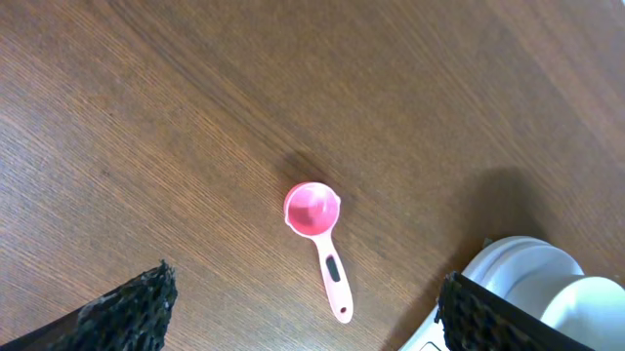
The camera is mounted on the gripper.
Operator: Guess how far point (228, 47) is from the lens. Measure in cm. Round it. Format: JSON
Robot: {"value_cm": 27}
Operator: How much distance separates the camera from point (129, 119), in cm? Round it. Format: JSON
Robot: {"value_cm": 25}
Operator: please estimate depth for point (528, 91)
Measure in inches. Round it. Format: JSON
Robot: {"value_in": 14}
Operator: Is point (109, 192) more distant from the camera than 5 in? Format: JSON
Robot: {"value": true}
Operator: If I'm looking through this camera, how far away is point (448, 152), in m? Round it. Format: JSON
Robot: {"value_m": 0.33}
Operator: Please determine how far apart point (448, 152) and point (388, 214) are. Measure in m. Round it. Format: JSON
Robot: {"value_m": 0.09}
